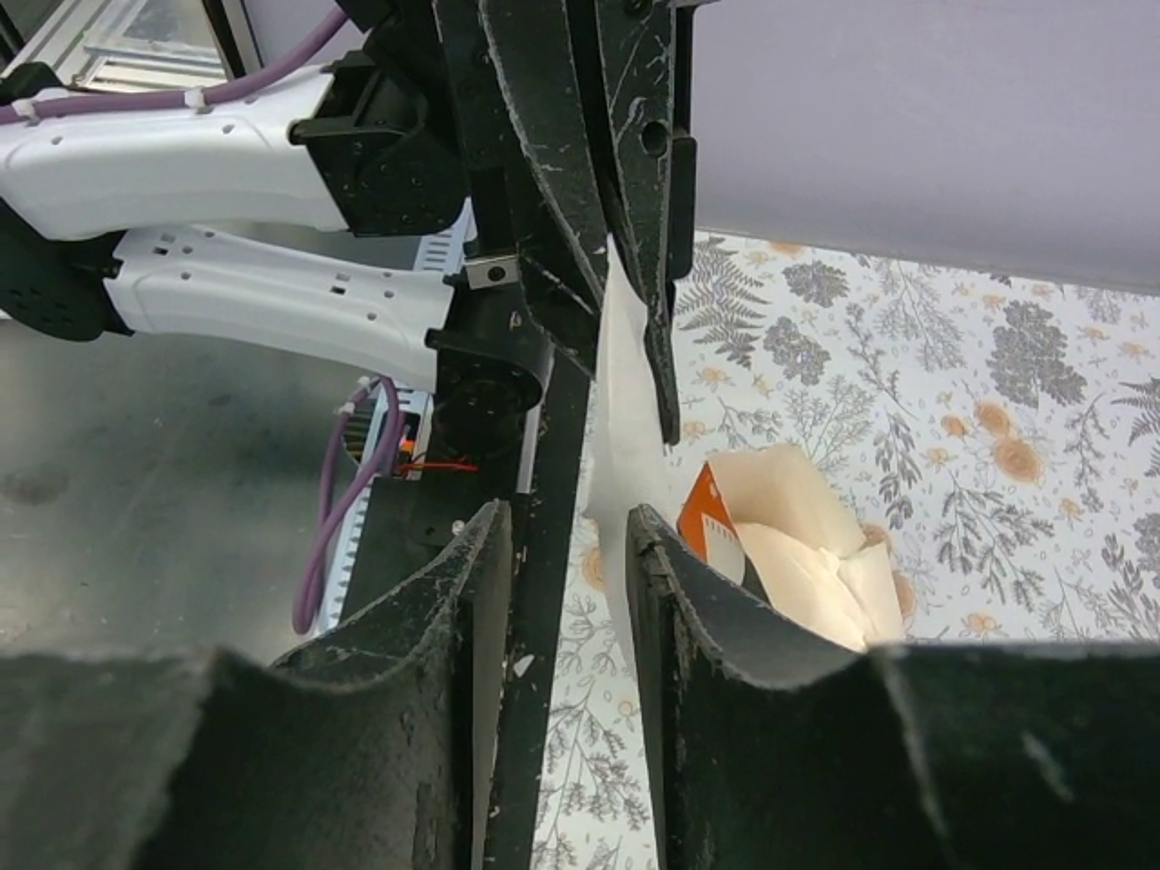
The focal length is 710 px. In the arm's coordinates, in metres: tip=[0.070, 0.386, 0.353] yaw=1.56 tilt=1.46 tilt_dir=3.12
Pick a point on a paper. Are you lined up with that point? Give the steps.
Paper: at (626, 408)
Going straight down, the gripper lands at: (517, 767)
Offset right in the image ≈ 0.016 m
Offset up in the image ≈ 0.034 m
Image right, in the arm's axes = (cos(yaw), sin(yaw)) = (cos(1.56), sin(1.56)) = (0.011, 1.000)
Image up, in the arm's axes = (-sin(yaw), cos(yaw)) = (-1.000, 0.011)
Move = offset right × image right + offset up × image up = 0.016 × (0.011, 1.000) + 0.034 × (-1.000, 0.011) = (-0.034, 0.016) m
New position = tip + move = (0.070, 0.386) + (-0.034, 0.016) = (0.036, 0.402) m
Length of the move = √((-0.034)² + 0.016²) = 0.038 m
Lined up (within 0.02 m)? 0.038 ≥ 0.02, so no
